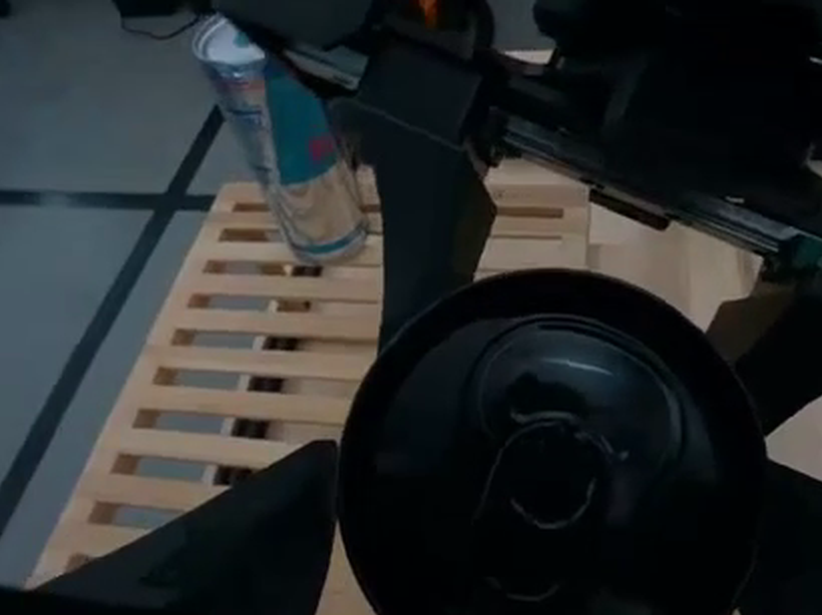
1. From the hand camera, give the tall slim silver-and-blue can at pixel (283, 139)'s vertical offset from the gripper centerline.
0.053 meters up
2. If the gripper moves 0.35 meters in the direction it points, is it still short of the tall slim silver-and-blue can at pixel (283, 139), or not? Return a boolean.
false
3. Relative to the gripper, is the tall slim silver-and-blue can at pixel (283, 139) on the left? Return a boolean.
true
